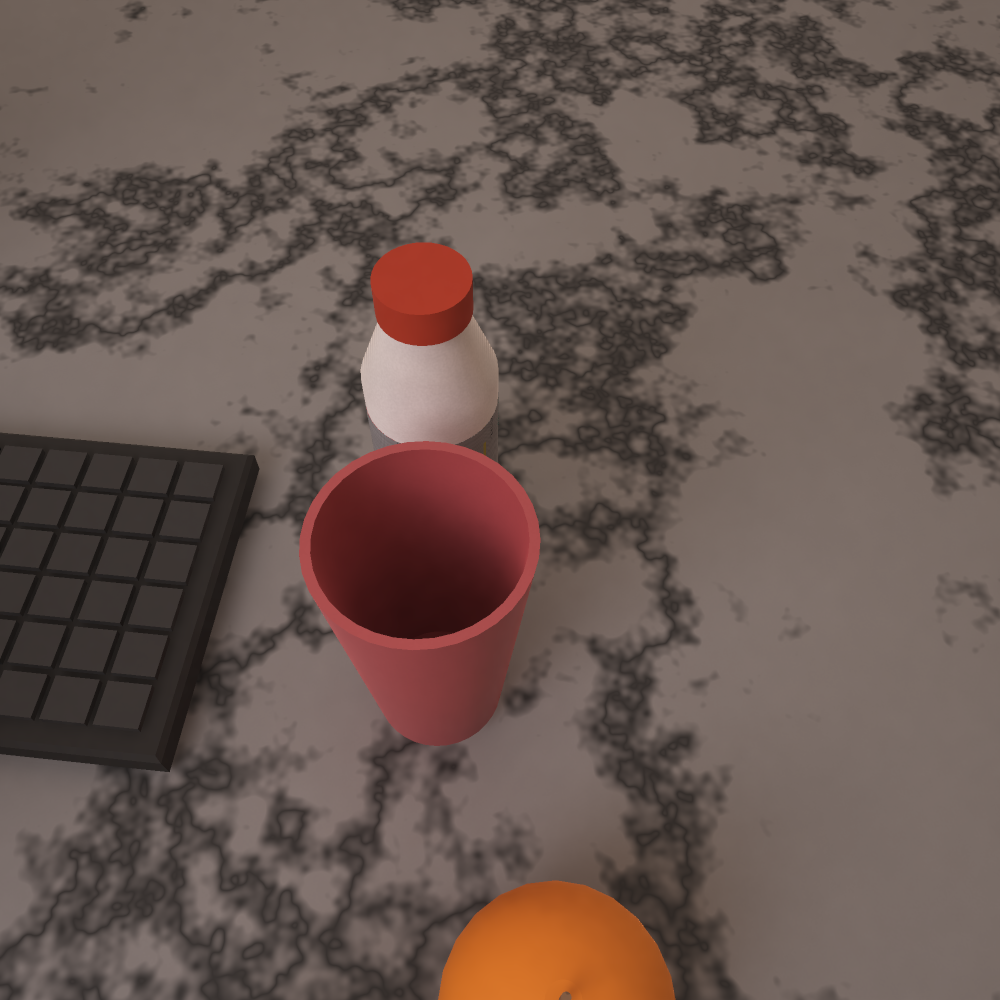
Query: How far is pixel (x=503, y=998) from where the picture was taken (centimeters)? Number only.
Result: 24
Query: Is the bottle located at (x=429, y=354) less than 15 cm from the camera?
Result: no
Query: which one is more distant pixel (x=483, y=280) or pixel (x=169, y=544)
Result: pixel (x=483, y=280)
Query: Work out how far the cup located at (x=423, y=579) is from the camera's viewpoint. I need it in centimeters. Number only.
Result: 32
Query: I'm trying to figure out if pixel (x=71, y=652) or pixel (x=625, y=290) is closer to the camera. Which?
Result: pixel (x=71, y=652)
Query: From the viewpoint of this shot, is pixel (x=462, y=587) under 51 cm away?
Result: yes
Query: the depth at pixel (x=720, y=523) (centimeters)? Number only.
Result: 38
